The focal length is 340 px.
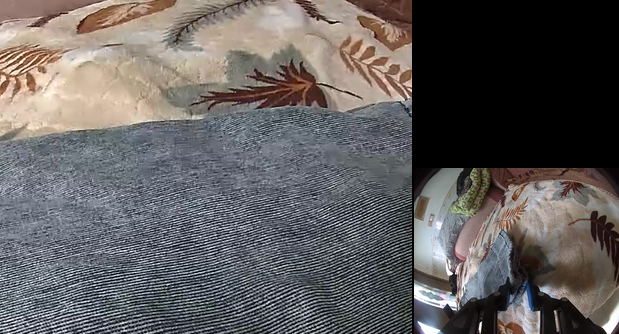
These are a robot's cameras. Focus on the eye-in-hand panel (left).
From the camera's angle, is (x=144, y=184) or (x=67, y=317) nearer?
(x=67, y=317)

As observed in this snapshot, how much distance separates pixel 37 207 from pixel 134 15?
0.332 meters

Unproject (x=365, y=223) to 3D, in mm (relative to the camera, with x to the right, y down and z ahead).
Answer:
(73, 20, 142)

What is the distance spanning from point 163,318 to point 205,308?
0.58 inches

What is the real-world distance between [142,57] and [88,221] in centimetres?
16.4

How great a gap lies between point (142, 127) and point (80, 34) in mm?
236

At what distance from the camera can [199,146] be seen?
0.576 ft

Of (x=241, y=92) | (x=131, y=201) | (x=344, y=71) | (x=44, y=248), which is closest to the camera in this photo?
(x=44, y=248)

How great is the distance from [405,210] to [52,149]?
18.1cm

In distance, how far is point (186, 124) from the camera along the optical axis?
0.188 meters

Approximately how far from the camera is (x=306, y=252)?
0.423 feet

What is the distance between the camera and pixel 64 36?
34.4 cm

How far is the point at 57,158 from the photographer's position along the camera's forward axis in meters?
0.160

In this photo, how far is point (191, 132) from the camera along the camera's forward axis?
18.3cm

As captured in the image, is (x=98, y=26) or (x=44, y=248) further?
(x=98, y=26)

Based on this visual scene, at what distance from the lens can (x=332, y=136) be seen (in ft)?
0.623

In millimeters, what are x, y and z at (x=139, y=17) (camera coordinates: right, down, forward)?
(-70, -189, 389)

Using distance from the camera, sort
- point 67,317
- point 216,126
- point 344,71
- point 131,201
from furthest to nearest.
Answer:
1. point 344,71
2. point 216,126
3. point 131,201
4. point 67,317

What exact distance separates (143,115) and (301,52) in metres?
0.179

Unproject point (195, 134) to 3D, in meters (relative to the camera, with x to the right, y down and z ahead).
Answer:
(-0.005, -0.018, 0.183)

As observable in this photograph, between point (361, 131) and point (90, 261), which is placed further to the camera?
point (361, 131)

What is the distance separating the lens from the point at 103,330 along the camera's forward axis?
0.325ft

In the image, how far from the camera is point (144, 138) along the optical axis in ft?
0.573
